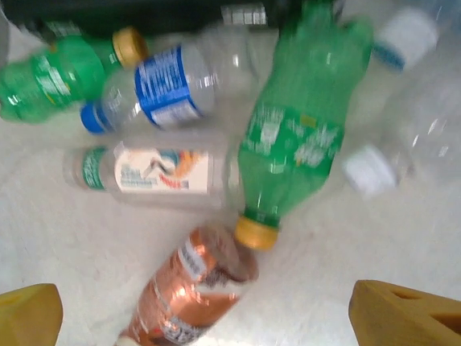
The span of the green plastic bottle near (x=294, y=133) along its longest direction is 15.4 cm.
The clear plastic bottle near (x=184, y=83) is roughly 5.6 cm across.
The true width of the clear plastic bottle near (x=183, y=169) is 5.1 cm.
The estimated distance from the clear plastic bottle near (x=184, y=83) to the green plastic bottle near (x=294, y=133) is 8.7 cm.
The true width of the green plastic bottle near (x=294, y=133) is 6.0 cm.
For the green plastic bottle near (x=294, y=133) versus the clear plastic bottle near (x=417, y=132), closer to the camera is the green plastic bottle.
